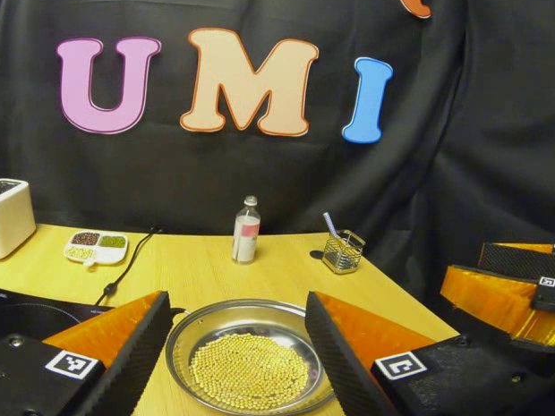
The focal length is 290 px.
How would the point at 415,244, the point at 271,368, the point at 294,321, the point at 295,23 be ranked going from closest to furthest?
the point at 271,368
the point at 294,321
the point at 295,23
the point at 415,244

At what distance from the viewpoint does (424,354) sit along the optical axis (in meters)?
0.079

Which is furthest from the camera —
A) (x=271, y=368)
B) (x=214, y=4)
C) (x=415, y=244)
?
(x=415, y=244)

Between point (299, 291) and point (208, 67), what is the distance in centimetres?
64.4

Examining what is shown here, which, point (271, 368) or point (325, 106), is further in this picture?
point (325, 106)

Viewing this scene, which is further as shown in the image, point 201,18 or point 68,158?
point 68,158

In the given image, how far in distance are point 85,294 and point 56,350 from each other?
0.495 m

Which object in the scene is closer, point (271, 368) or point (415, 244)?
point (271, 368)

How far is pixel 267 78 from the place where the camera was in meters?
0.665

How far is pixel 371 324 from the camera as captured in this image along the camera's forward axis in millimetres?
120

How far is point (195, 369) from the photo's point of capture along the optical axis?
0.346 meters

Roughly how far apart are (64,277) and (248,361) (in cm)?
41.6

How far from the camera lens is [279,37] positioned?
2.060 feet

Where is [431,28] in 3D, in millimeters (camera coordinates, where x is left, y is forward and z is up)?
(-572, 701, 668)

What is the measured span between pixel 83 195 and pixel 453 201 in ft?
3.838

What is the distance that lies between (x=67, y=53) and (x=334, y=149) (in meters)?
0.841

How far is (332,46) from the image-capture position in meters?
0.674

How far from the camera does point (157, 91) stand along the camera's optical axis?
2.040ft

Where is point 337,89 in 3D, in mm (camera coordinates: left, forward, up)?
(-181, 739, 373)

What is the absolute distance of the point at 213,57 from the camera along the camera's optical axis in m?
0.611

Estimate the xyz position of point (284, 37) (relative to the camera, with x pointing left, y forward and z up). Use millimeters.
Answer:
(-32, 630, 505)

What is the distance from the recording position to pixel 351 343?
0.346 feet

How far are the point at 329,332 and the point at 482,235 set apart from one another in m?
0.908
